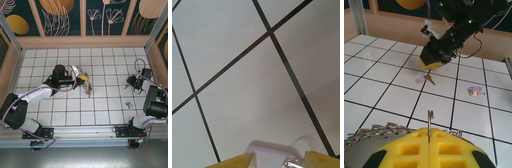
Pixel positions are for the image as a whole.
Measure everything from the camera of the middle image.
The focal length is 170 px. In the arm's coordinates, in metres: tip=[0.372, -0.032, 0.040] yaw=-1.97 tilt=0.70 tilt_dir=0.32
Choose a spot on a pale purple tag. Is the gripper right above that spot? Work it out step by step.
Pale purple tag: at (268, 158)
Where the gripper would land: (300, 148)
Gap right in the image: about -0.027 m
Gap up in the image: about -0.011 m
Image right, in the arm's axes = (cos(yaw), sin(yaw)) = (cos(-1.97), sin(-1.97)) = (-0.389, -0.921)
Image up, in the arm's axes = (-sin(yaw), cos(yaw)) = (0.921, -0.389)
Move = gap right * image right + gap up * image up = -0.027 * (-0.389, -0.921) + (-0.011) * (0.921, -0.389) = (0.000, 0.029) m
New position = tip + move = (0.372, -0.032) + (0.000, 0.029) = (0.372, -0.003) m
Length of the move = sqrt(0.000^2 + 0.029^2) = 0.029 m
Lined up (within 0.02 m)? 0.029 >= 0.02, so no
